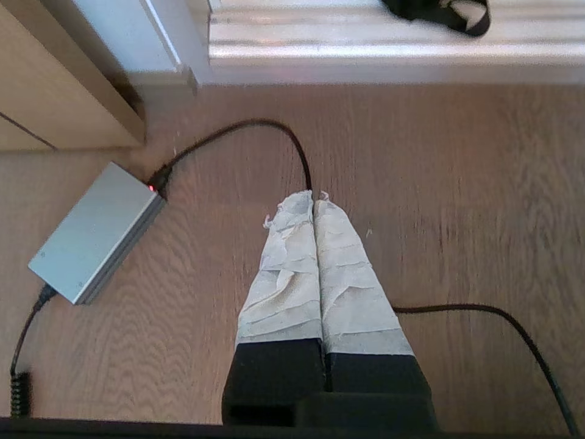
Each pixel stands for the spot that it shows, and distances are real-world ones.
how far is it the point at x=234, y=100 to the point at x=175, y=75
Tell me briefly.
Somewhere around 11.1 centimetres.
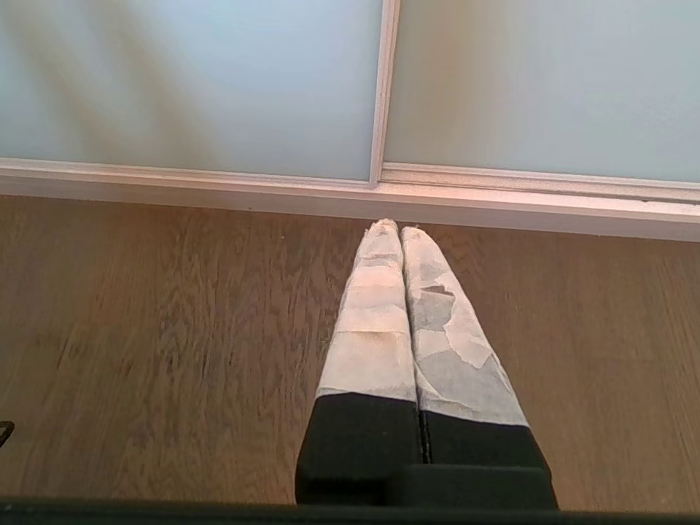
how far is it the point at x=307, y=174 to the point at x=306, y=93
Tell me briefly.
Somewhere around 16.9 centimetres.
